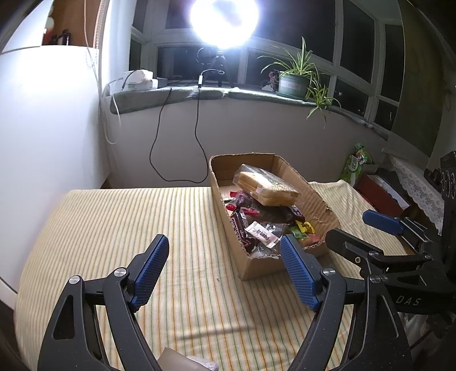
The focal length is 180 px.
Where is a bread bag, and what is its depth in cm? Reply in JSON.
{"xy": [268, 187], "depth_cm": 27.1}
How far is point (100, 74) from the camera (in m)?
0.41
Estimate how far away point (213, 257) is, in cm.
24.8
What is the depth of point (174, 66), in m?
1.07
